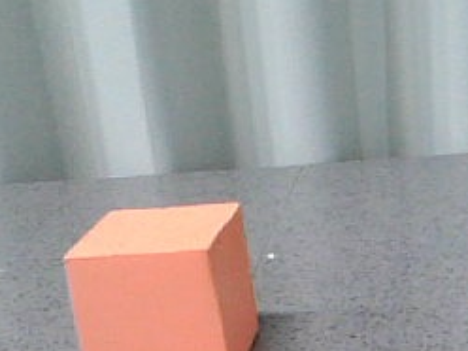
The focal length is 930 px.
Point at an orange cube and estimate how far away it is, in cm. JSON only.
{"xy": [157, 276], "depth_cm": 36.1}
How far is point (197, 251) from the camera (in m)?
0.36
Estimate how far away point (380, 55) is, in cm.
68.2
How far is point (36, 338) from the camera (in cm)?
44.7
